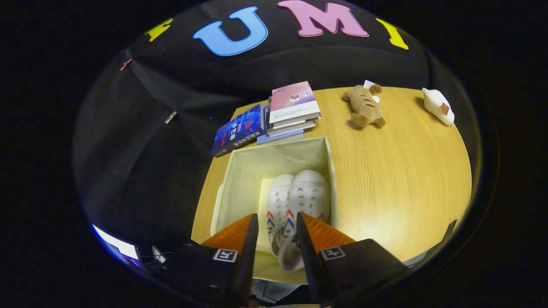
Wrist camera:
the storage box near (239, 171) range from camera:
0.303 m
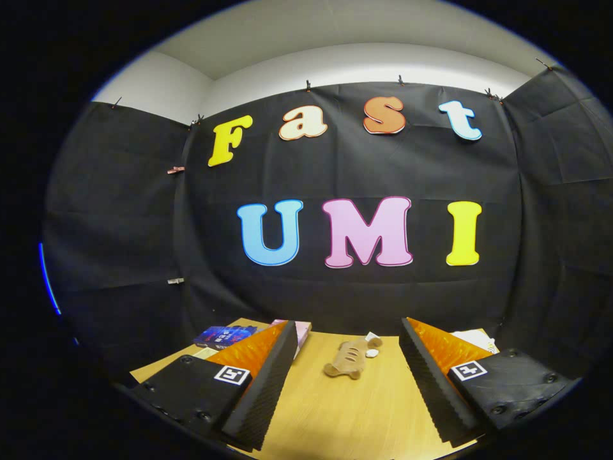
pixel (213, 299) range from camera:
1.137 m
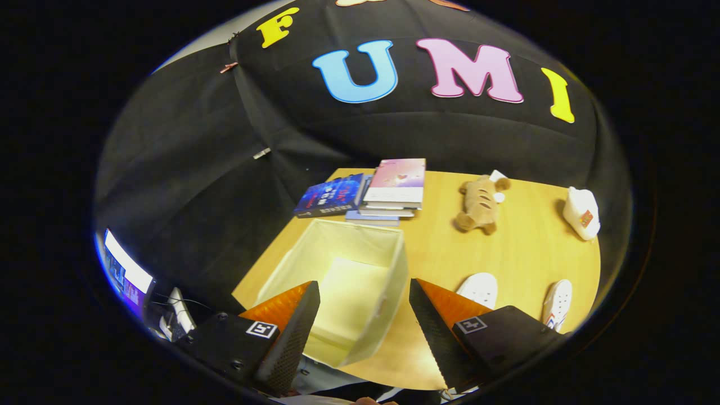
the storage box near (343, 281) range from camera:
0.424 m
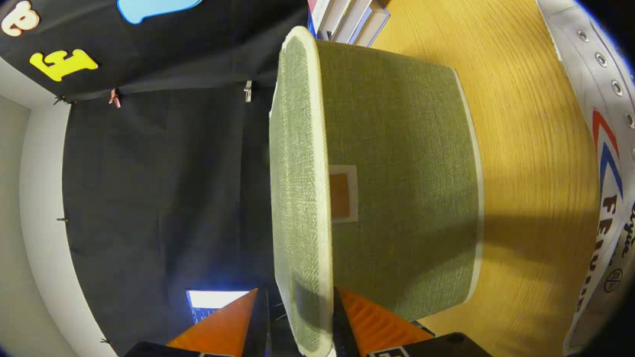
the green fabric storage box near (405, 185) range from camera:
0.175 m
